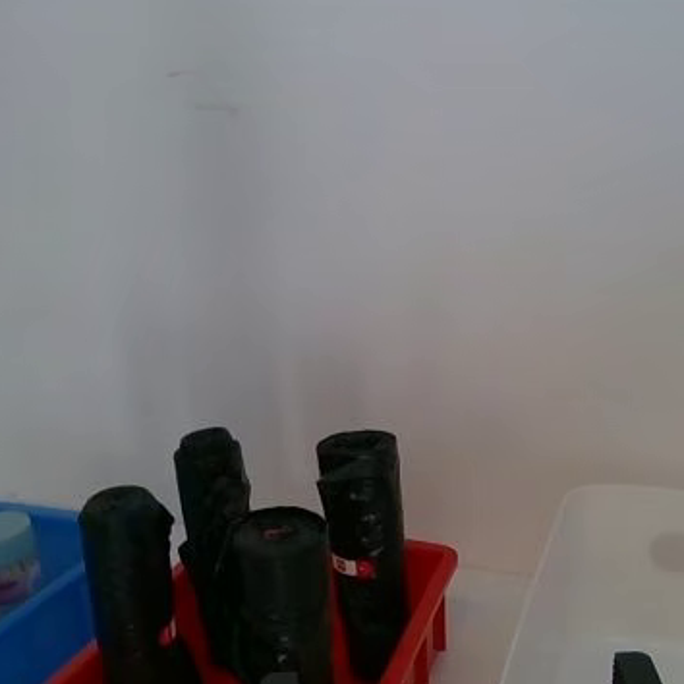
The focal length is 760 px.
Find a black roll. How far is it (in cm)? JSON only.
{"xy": [358, 462], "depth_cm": 42.6}
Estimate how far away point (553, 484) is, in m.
0.58
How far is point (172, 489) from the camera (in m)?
0.69
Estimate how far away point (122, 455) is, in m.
0.69
